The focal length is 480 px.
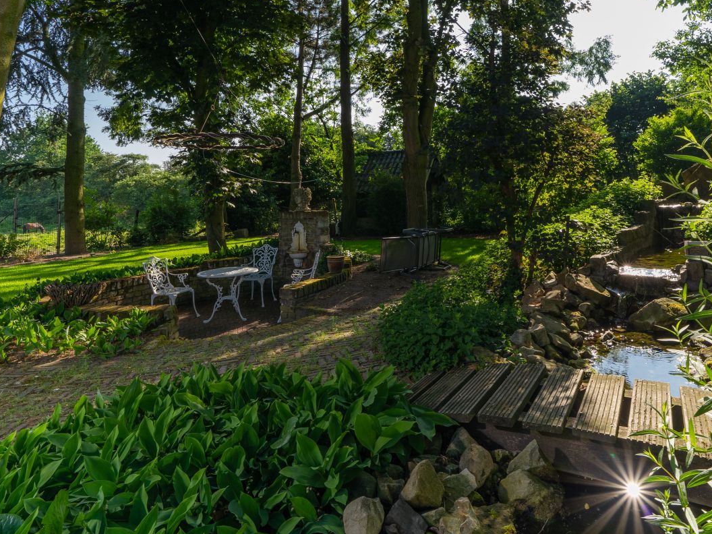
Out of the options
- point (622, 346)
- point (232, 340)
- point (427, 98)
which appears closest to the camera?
point (622, 346)

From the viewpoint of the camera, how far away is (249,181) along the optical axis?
13379mm

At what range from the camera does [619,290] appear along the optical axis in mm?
7571

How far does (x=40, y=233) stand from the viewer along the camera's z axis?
96.4ft

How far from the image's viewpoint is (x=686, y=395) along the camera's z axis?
122 inches

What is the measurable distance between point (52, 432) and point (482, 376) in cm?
287

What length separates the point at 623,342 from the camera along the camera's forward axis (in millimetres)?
5692

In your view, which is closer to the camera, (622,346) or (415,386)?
(415,386)

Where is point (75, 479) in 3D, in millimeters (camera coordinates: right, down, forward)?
(-1349, 1053, 2649)

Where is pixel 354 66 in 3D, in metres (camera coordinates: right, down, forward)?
(0.10, -6.58, 15.79)

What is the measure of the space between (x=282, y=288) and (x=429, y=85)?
6.64 m

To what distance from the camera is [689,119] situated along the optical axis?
21.5 meters

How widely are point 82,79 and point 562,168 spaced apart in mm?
15706

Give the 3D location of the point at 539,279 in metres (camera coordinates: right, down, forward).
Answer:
(3.18, 0.22, 7.75)

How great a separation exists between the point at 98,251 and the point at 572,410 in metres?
20.9

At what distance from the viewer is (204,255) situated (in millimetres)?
12121

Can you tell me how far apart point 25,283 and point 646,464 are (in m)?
12.6

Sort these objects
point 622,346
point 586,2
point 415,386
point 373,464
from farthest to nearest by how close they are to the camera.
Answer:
point 586,2 → point 622,346 → point 415,386 → point 373,464

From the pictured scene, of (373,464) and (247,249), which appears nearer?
(373,464)

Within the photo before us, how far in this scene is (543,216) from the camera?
287 inches

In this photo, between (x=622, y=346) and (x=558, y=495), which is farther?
(x=622, y=346)

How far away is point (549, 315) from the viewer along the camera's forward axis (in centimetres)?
590

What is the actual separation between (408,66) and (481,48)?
206 cm
